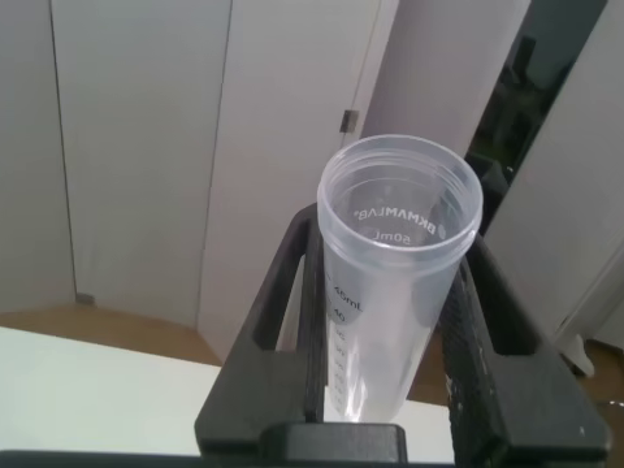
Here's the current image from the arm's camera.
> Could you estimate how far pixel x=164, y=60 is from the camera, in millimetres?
1005 millimetres.
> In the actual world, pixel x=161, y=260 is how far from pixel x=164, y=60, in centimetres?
58.5 centimetres.
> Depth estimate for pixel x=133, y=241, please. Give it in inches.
50.9 inches.
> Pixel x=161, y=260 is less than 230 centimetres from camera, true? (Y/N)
Y.
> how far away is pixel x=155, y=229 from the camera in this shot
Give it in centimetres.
126.0 centimetres.
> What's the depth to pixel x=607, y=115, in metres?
1.080 metres.
